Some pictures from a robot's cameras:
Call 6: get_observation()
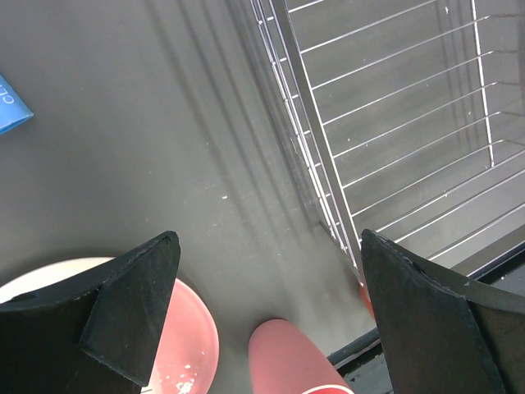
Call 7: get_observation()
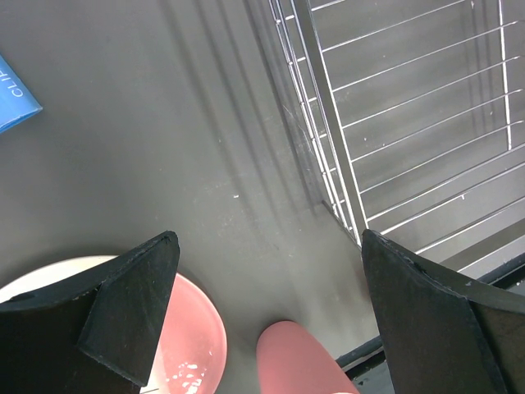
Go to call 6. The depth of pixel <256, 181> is 28.9 cm.
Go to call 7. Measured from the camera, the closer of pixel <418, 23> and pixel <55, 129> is pixel <55, 129>.
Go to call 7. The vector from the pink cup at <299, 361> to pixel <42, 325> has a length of 23.9 cm.
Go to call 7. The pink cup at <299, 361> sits 26.2 cm from the camera.
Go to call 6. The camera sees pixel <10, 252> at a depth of 24.4 cm.
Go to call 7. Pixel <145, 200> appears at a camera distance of 25.7 cm.
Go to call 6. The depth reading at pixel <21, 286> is 24.0 cm.
